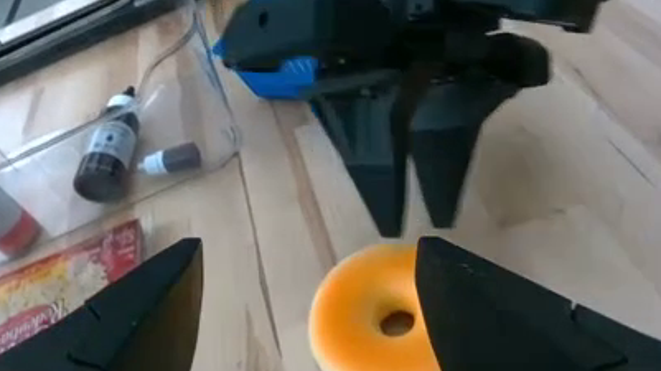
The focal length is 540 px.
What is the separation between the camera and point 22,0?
10.638 feet

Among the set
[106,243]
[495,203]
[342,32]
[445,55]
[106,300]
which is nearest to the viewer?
[106,300]

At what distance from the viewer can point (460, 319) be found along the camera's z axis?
9.1 cm

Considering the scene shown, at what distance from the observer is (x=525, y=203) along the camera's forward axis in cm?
30.5

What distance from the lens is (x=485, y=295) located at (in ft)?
0.274

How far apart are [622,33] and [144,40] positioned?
44.1cm

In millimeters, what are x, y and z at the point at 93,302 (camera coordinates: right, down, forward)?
(-34, 17, 73)

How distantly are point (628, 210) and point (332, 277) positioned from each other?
15.3 cm

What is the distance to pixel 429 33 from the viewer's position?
246mm

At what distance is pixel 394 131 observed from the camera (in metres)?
0.233

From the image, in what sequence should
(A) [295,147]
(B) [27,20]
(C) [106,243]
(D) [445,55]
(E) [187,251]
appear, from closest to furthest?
(E) [187,251] → (D) [445,55] → (C) [106,243] → (A) [295,147] → (B) [27,20]

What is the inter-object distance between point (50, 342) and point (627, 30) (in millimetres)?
404

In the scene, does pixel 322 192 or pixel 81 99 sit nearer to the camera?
pixel 322 192

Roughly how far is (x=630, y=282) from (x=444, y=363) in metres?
0.203

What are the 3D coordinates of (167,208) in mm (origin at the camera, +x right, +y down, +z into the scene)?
(-119, 17, 378)

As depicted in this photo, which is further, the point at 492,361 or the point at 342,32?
the point at 342,32

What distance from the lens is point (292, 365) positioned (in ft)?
0.906

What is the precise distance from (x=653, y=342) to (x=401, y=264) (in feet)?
0.642

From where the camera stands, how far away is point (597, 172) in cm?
30.7

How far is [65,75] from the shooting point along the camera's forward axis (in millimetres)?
557

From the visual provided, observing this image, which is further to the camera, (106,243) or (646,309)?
(106,243)

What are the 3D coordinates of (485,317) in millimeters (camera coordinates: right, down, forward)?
(23, 20, 84)

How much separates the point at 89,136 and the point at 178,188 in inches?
3.26
